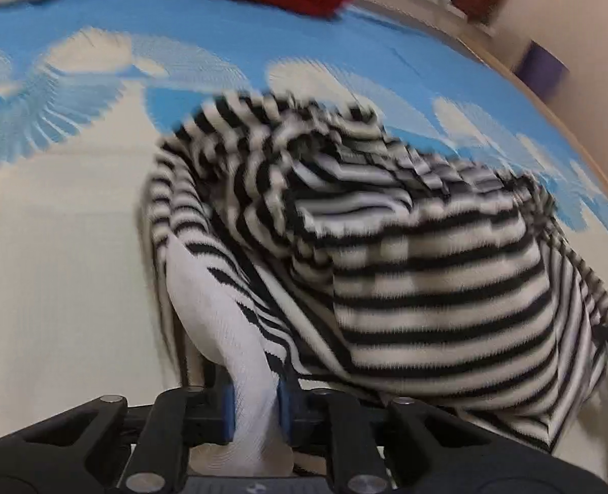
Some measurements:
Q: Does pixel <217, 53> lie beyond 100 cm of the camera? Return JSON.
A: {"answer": false}
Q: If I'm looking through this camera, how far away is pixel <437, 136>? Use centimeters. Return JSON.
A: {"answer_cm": 55.2}
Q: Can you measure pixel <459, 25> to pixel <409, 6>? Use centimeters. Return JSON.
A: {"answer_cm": 27.4}
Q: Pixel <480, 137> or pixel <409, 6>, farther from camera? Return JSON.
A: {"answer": "pixel <409, 6>"}
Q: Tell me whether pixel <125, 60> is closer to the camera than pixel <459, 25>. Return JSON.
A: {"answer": true}
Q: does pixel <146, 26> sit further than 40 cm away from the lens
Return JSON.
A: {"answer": true}
